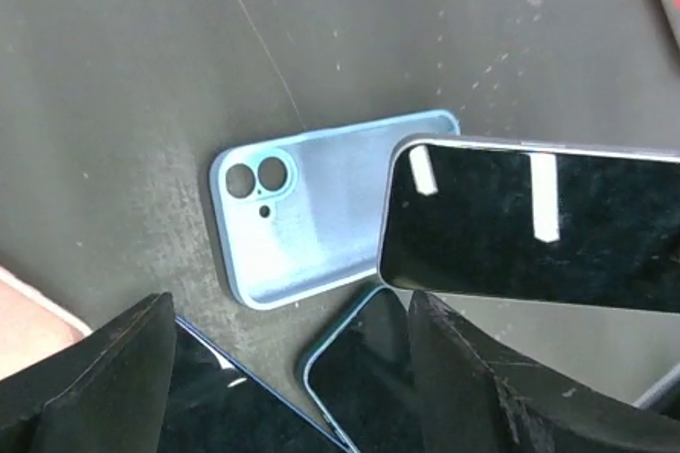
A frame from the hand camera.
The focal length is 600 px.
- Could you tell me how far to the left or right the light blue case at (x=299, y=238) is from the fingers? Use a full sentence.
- The lateral move that lines the hand up with the light blue case at (x=299, y=238) is 0.5 centimeters right.
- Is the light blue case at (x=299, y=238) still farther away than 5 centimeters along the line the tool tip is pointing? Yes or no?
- Yes
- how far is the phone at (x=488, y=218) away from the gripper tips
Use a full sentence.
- The separation between the fingertips and the phone at (x=488, y=218) measures 11.6 centimeters.
